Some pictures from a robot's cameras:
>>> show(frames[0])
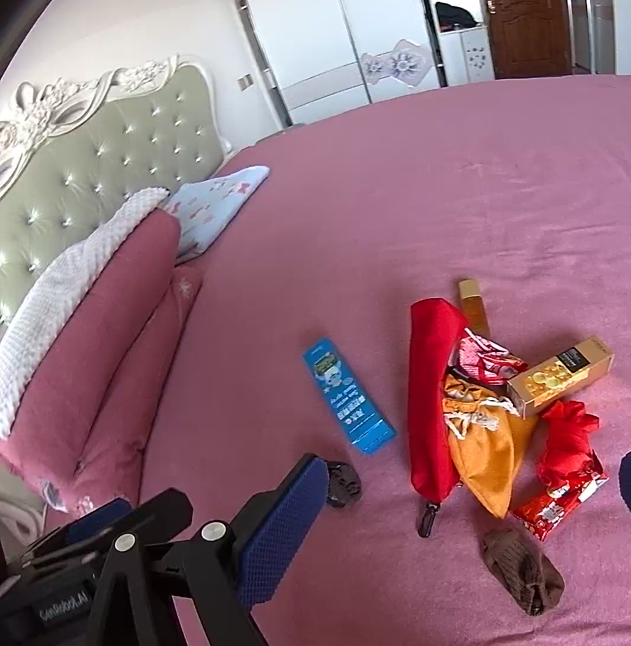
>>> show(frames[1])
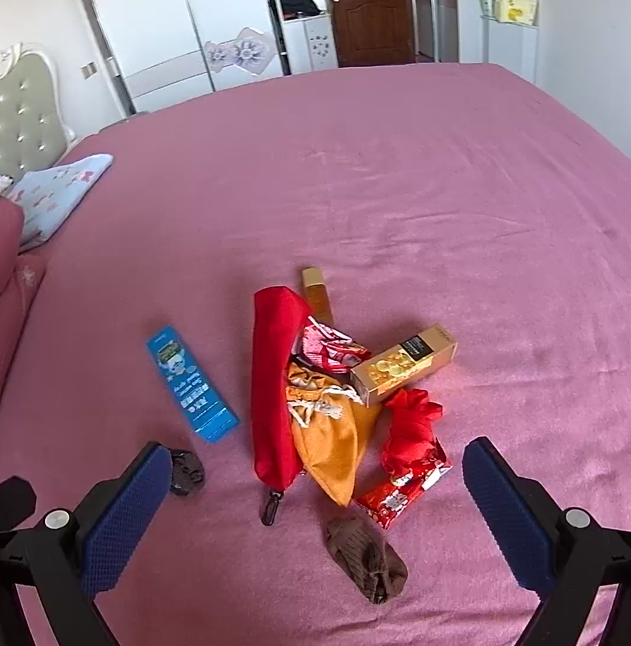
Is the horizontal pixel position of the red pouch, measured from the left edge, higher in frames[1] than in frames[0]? no
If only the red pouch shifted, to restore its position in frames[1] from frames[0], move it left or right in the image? left
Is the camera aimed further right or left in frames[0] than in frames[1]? left
